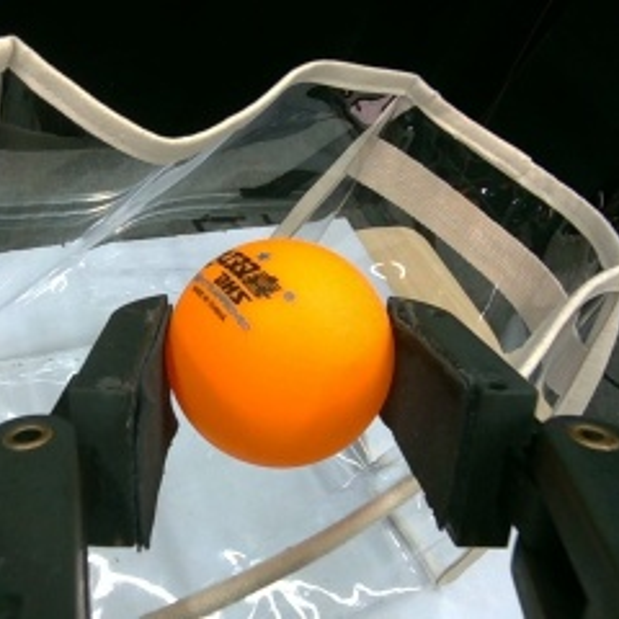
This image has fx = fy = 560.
Operator: Turned upside down by a half turn, would the image show the bag at [465, 228] in its left half? Format: JSON
Robot: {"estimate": "yes"}
Operator: Nudging the bag at [465, 228] so it sits further from the image's vertical centre line means moving it which way, right or left? Format: JSON
Robot: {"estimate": "right"}
